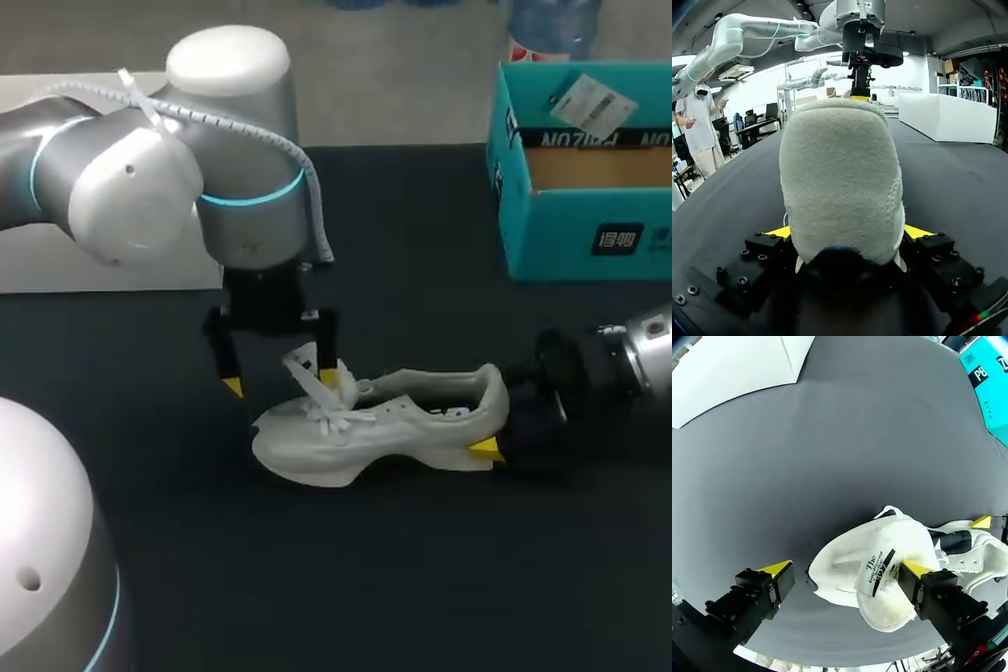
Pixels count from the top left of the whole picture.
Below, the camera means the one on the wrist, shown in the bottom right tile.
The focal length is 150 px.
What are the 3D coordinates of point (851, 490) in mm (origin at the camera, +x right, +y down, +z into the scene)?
(14, -17, 184)

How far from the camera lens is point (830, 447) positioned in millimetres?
179

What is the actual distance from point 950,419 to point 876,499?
0.203 metres

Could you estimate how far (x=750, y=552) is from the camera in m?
0.191

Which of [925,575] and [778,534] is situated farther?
[778,534]

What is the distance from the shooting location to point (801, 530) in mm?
188

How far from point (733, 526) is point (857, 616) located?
255mm

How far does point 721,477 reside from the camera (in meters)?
0.180

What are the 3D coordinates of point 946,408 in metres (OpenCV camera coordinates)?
(0.184, -0.171, 0.170)

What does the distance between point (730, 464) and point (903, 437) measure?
0.852 feet

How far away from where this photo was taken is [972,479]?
0.599 ft

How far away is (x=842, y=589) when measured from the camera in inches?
5.14

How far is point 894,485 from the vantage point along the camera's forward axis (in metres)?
0.184

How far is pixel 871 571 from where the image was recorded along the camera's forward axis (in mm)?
91

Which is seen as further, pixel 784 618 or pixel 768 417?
pixel 784 618

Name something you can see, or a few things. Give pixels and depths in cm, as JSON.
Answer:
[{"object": "raised tongue", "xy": [883, 570], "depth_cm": 9.1}]

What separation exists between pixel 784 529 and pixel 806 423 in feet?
0.479
